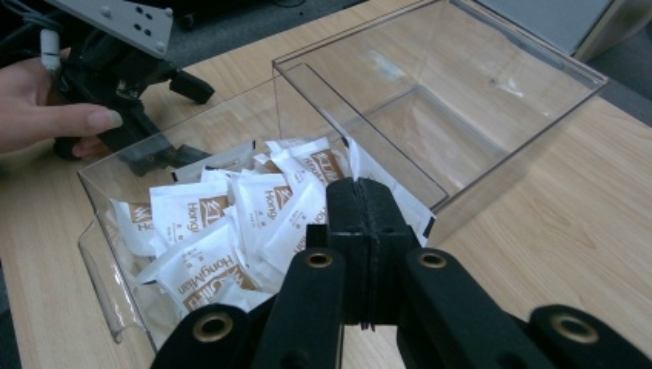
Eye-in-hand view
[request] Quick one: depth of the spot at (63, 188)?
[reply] The depth of the spot at (63, 188) is 30.6 cm.
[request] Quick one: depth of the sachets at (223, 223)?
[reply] The depth of the sachets at (223, 223) is 20.4 cm.
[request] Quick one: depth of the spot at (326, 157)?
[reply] The depth of the spot at (326, 157) is 26.5 cm.
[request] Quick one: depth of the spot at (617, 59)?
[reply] The depth of the spot at (617, 59) is 140.2 cm.
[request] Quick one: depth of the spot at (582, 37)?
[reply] The depth of the spot at (582, 37) is 121.2 cm.
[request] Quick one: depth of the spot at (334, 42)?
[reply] The depth of the spot at (334, 42) is 26.1 cm.
